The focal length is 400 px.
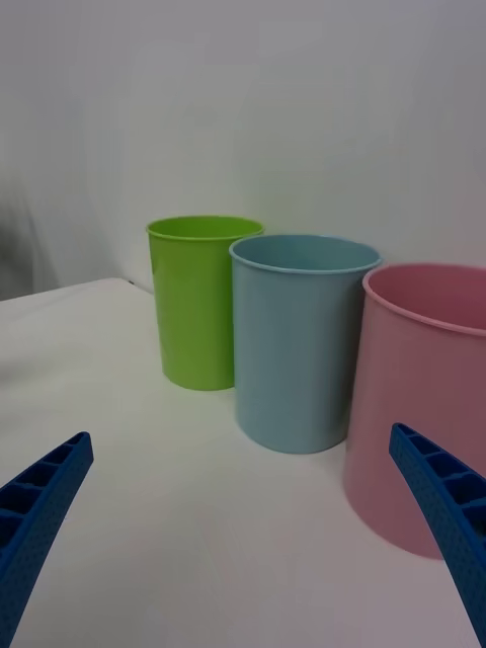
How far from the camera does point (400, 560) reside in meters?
0.344

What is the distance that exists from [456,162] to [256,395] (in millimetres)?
312

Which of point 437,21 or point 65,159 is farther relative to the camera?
point 65,159

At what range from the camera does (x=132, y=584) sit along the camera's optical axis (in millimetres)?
323

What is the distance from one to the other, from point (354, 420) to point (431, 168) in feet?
0.871

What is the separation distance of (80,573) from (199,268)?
33.4cm

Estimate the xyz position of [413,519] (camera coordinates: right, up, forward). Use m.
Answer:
(0.149, -0.165, 0.336)

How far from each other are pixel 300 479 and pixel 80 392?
33.4cm

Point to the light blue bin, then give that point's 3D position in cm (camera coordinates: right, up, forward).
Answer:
[298,354], at (6.0, -2.8, 40.4)

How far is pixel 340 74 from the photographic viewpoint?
1.453ft

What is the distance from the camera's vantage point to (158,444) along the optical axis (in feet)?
1.557

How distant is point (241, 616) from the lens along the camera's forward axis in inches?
11.90

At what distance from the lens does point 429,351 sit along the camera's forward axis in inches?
10.80

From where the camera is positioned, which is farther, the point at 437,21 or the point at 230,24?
the point at 230,24

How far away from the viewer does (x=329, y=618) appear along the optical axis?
30.1 centimetres

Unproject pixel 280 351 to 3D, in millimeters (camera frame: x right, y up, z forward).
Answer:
(43, -25, 408)

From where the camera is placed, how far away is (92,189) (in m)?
1.006

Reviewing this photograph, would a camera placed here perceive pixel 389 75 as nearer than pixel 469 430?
No
